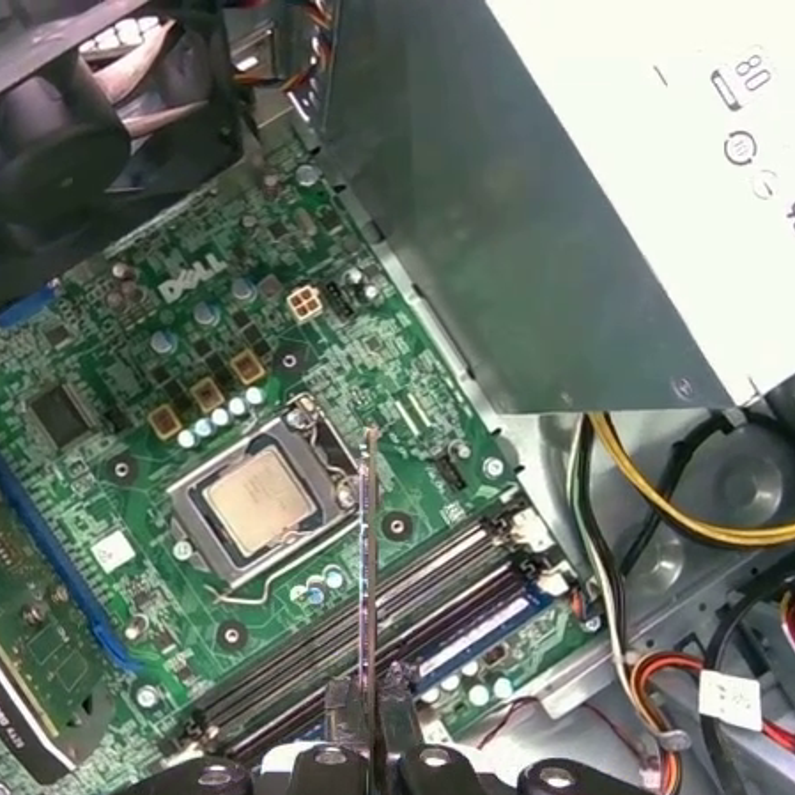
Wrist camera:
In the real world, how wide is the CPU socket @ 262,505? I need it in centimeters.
About 6.8 centimeters
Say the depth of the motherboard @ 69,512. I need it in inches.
About 10.3 inches
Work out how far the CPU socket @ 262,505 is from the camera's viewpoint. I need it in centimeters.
About 26.0 centimeters
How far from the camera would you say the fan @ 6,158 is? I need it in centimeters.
About 14.9 centimeters
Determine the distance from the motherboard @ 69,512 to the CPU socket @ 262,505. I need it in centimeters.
About 7.3 centimeters
